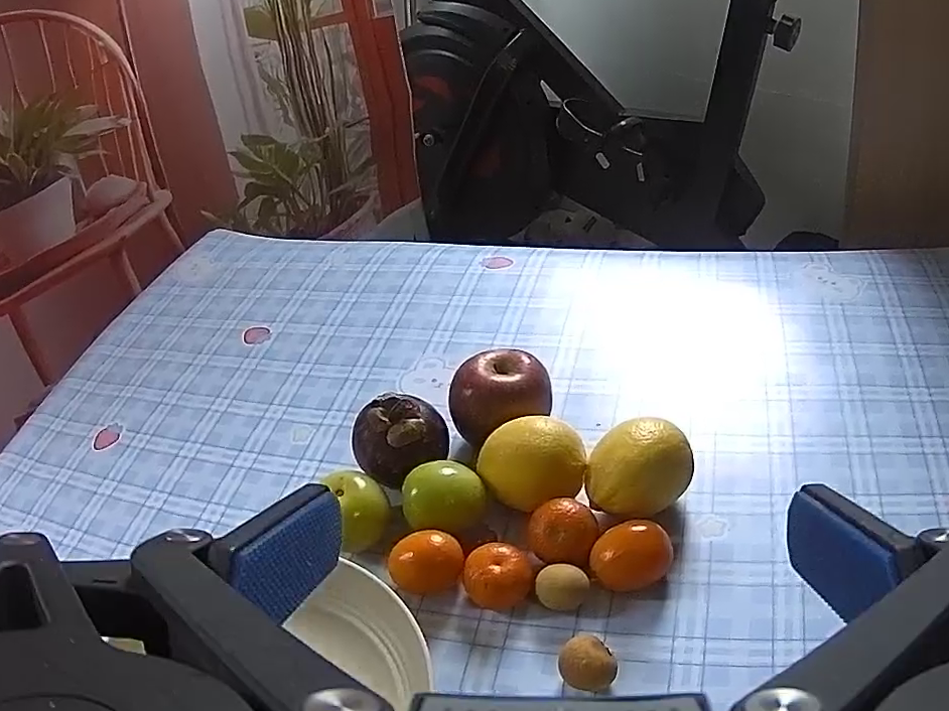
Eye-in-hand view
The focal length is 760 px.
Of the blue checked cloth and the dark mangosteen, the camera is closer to the dark mangosteen.
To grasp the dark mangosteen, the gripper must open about 5.8 centimeters.
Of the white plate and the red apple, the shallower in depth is the white plate.
